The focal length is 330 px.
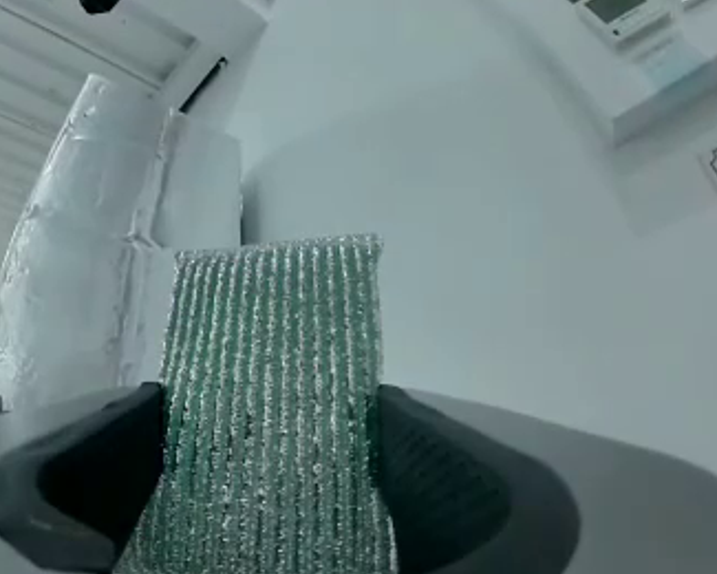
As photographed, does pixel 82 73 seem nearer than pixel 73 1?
No

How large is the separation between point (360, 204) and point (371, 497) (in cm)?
47.4

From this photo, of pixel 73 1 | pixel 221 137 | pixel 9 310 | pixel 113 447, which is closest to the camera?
pixel 113 447

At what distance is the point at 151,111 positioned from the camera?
48.3 cm

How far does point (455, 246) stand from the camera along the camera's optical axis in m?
0.427

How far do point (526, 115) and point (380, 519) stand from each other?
468 mm

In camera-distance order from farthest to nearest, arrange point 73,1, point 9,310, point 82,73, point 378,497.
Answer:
1. point 82,73
2. point 73,1
3. point 9,310
4. point 378,497

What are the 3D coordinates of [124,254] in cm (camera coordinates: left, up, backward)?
(32.3, 3.5, -38.9)

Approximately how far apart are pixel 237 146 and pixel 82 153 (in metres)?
0.346

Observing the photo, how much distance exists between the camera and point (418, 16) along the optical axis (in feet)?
1.746

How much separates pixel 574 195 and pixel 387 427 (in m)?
0.378

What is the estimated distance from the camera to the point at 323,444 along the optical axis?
0.093m

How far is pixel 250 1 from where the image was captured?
2.897ft

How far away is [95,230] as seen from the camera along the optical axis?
0.359 m

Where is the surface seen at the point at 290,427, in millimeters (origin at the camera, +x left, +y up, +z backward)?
(18, -41, -93)

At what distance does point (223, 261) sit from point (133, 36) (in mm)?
1647

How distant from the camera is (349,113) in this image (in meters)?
0.587

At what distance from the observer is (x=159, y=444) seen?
0.084 metres

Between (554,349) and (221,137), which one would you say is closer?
(554,349)

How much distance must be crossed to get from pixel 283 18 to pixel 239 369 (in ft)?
4.007

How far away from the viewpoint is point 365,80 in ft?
1.916

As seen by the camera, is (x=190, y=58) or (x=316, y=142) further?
(x=190, y=58)

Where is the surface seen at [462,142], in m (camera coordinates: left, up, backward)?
(-0.152, 0.194, -0.445)
